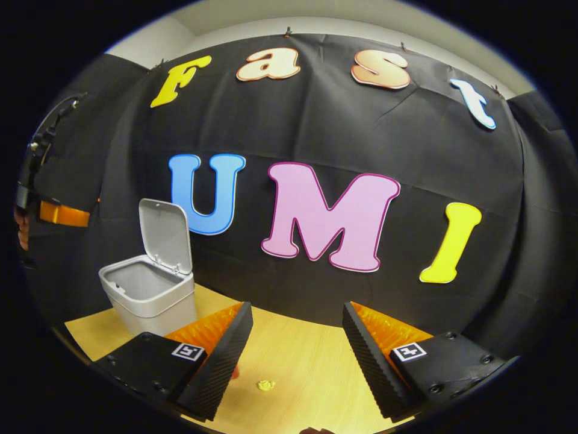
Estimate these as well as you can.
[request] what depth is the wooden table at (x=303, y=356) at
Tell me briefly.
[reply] Along the camera's viewing axis, the wooden table at (x=303, y=356) is 42.2 centimeters out.
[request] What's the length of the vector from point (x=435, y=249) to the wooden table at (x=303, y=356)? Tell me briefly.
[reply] The distance from point (x=435, y=249) to the wooden table at (x=303, y=356) is 53.3 centimeters.
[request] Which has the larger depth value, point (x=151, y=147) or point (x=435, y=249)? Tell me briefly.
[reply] Of the two, point (x=151, y=147) and point (x=435, y=249), the farther is point (x=151, y=147).
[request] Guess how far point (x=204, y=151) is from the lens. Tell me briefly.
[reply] In this image, the depth of point (x=204, y=151) is roughly 56.9 centimeters.
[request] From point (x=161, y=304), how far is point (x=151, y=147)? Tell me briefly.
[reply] Going straight from point (x=161, y=304) to point (x=151, y=147) covers 74.6 centimeters.
